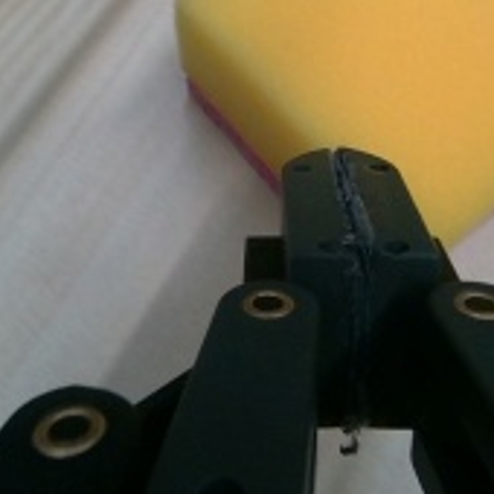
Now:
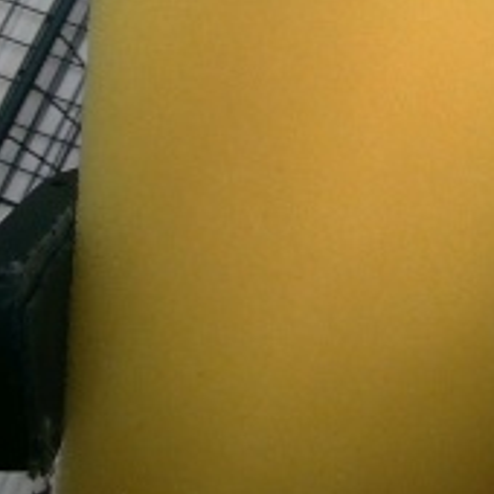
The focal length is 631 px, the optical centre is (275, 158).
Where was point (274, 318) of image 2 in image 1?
out of view
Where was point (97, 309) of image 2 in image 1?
out of view
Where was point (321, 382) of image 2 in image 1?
out of view
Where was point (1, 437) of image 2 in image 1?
on the gripper
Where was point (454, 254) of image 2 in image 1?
out of view
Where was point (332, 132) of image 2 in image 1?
out of view
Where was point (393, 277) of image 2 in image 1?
out of view
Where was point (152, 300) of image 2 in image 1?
out of view
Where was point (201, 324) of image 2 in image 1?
out of view
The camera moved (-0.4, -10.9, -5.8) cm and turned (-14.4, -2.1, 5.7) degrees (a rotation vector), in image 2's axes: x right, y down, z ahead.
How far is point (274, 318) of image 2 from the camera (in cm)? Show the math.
Same point in image 1: out of view, so can't triangulate
Depth by eye ≈ 7.0 cm
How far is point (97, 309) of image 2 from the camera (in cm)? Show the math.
Same point in image 1: out of view, so can't triangulate
Depth by eye ≈ 7.3 cm
